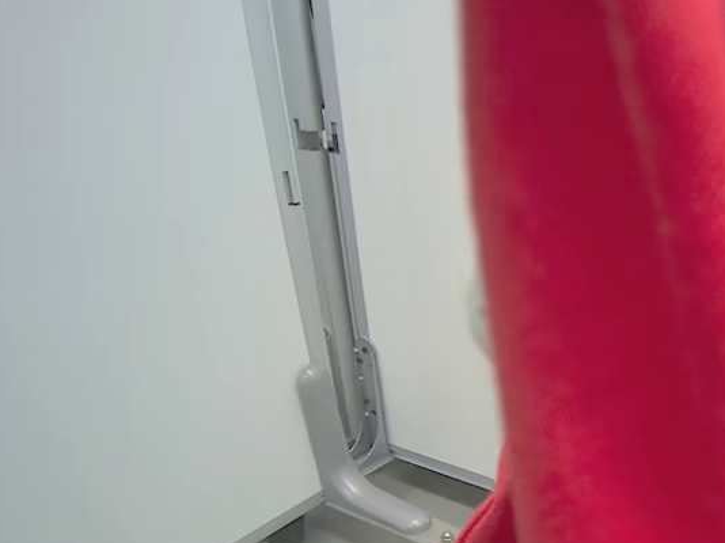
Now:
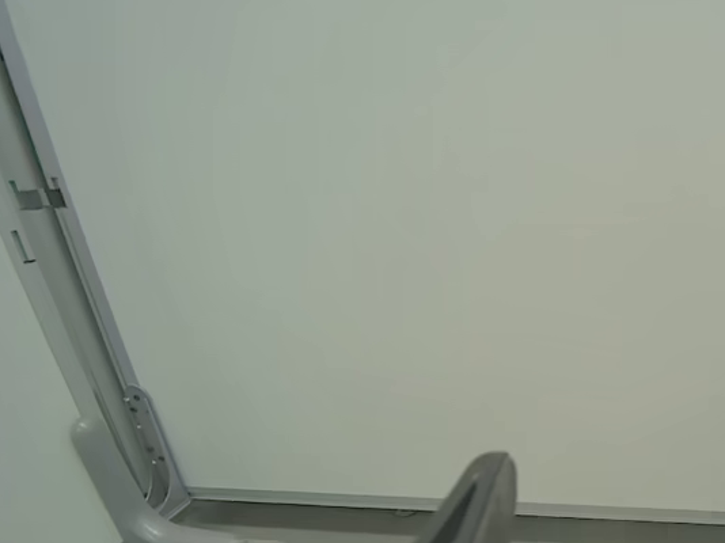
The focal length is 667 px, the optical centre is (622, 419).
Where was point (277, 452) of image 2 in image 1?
[479, 435]
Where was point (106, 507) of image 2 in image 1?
[314, 455]
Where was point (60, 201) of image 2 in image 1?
[335, 145]
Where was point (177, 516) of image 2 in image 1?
[374, 472]
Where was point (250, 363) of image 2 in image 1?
[474, 341]
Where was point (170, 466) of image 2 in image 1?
[380, 421]
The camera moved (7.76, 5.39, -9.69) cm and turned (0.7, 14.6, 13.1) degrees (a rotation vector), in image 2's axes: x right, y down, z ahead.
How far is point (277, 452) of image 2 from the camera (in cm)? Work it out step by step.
In image 1: (479, 435)
Lens distortion: small
Corrected for the turn = (479, 435) rotated by (-0.7, -14.6, -13.1) degrees = (297, 501)
Disparity in y = 501 - 452 = 49 px
Pixels from centre = 501 - 419 = 82 px
Depth = (focal length * move down - pixels from centre * move ahead) / disparity = (667 * 5.39 - 82 * (-9.69)) / 49 = (3595.13 - (-794.58)) / 49 = 4389.71 / 49 = 89.6 cm
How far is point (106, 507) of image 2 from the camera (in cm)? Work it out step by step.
In image 1: (314, 455)
Lens distortion: too large to triangulate
Depth by eye ≈ 79.7 cm
